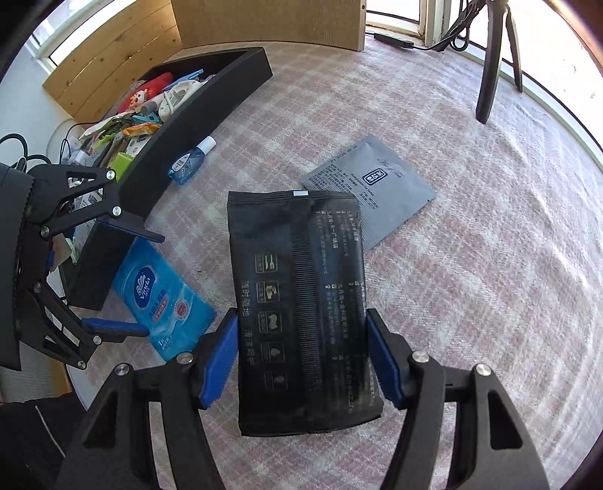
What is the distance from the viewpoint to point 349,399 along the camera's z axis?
9.9cm

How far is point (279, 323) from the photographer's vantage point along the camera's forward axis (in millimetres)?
109

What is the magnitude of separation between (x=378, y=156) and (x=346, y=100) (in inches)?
3.21

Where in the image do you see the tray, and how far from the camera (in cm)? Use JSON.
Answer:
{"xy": [211, 109], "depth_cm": 19.3}

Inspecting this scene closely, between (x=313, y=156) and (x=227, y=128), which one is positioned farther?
(x=227, y=128)

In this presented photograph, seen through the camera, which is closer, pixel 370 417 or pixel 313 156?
pixel 370 417

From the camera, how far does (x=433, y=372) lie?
6.2 cm

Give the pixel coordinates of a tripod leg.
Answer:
(490, 75)

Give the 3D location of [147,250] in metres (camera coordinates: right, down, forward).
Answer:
(-0.142, 0.000, 0.180)

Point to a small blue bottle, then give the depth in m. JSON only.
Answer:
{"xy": [192, 158], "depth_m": 0.184}

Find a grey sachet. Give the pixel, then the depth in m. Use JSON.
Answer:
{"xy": [377, 192], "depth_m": 0.146}

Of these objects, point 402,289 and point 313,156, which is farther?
point 313,156

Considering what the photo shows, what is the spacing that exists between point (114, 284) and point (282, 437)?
21.2cm

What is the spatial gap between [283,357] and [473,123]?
0.26m

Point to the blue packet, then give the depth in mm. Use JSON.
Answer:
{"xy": [162, 298], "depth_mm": 161}

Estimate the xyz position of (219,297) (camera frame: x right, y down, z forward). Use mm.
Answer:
(-58, 33, 154)

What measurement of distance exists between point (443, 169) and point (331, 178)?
9.1 cm

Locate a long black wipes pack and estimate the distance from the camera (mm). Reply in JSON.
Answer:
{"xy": [302, 294], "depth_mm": 112}

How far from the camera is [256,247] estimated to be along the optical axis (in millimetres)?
121

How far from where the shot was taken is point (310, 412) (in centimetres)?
9.7

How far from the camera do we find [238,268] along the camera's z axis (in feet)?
0.39

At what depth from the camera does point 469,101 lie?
0.17 metres

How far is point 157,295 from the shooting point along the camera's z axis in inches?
6.42
